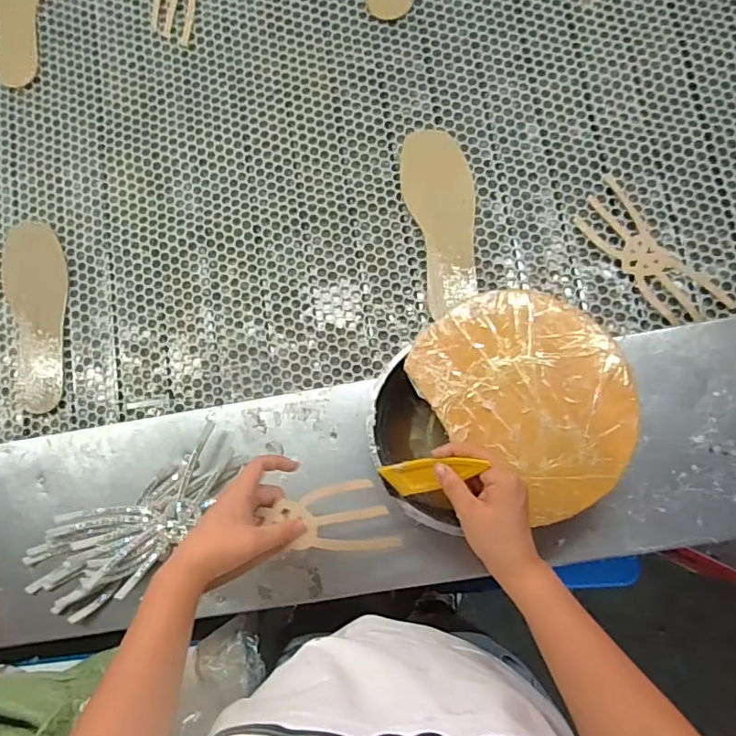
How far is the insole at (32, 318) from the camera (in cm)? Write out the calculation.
Endpoints: (29, 221), (40, 415)
Physical size: about 26.1 cm
Size in pixels = sqrt((40 - 29)^2 + (415 - 221)^2) = 194 px
Focal length: about 550 px
Depth = focal length * physical size / size in pixels = 550 * 26.1 / 194 = 74.0 cm
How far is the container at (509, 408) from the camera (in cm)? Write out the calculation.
Endpoints: (398, 408), (639, 408)
Physical size: about 26.3 cm
Size in pixels = 639 - 398 = 241 px
Depth = focal length * physical size / size in pixels = 550 * 26.3 / 241 = 60.0 cm
